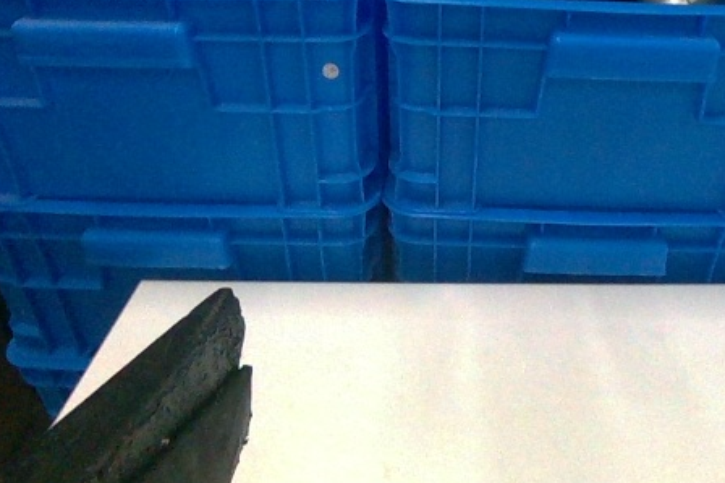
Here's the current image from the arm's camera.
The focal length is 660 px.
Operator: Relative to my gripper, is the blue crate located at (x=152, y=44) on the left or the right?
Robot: My answer: left.
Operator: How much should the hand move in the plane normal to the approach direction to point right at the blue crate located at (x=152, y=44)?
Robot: You'd move 18.9 centimeters to the left and 6.4 centimeters down.
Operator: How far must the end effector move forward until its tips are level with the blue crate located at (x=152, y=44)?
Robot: Roughly 29.6 centimeters ahead of the tips.
